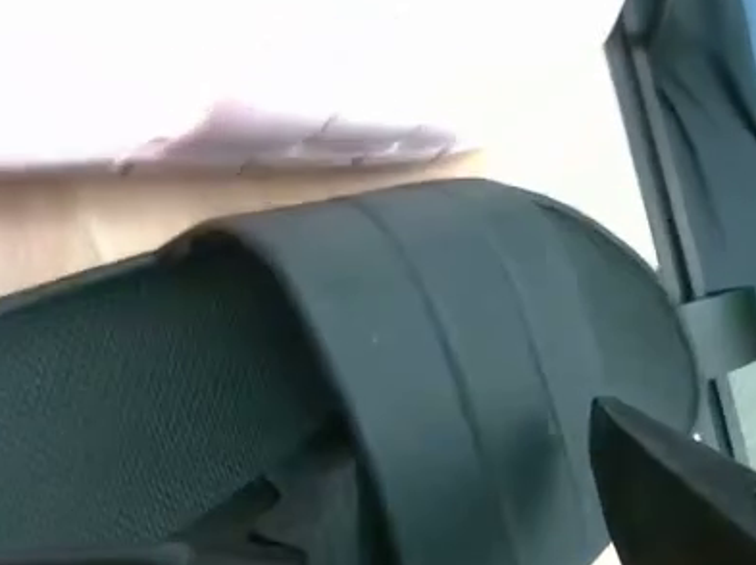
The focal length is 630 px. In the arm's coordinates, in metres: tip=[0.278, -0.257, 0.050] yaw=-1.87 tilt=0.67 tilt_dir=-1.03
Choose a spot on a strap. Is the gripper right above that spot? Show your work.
Strap: pixel (385, 343)
Going straight down, the gripper lands at: (487, 418)
Gap right in the picture ≈ -0.025 m
Gap up in the picture ≈ 0.012 m
Picture right, in the arm's axes = (cos(yaw), sin(yaw)) = (cos(-1.87), sin(-1.87)) = (-0.295, -0.956)
Picture up, in the arm's axes = (-sin(yaw), cos(yaw)) = (0.956, -0.295)
Move = gap right × picture right + gap up × picture up = -0.025 × (-0.295, -0.956) + 0.012 × (0.956, -0.295) = (0.019, 0.020) m
Goal = tip + move = (0.278, -0.257) + (0.019, 0.020) = (0.297, -0.237) m
Length of the move = √(0.019² + 0.020²) = 0.028 m
Lined up (within 0.02 m)? 0.028 ≥ 0.02, so no
